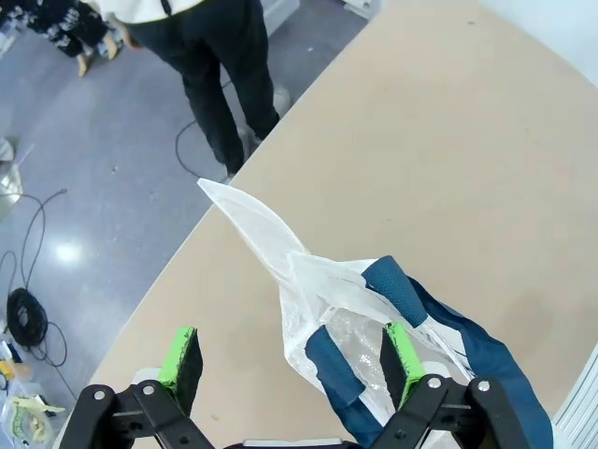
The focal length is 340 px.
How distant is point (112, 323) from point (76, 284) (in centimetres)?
30.9

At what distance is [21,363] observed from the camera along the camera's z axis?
1.386 meters

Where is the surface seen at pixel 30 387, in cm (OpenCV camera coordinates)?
(-148.8, 88.6, 131.3)

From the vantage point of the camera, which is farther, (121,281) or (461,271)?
(121,281)

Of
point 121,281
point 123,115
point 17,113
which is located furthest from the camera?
point 17,113

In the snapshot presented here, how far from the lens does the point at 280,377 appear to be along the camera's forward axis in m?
0.395

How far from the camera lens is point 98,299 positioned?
4.628 feet

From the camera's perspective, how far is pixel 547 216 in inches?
15.06

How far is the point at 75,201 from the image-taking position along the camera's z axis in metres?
1.537

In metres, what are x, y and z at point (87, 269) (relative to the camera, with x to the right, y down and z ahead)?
(-1.037, 0.203, 1.450)

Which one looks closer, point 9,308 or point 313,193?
point 313,193

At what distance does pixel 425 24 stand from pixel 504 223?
34.1cm

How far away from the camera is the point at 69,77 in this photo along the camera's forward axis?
5.802ft

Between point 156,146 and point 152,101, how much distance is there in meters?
0.282

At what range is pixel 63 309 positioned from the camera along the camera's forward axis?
1438 millimetres

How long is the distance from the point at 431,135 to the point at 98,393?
17.82 inches

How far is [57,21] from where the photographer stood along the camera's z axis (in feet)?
4.358
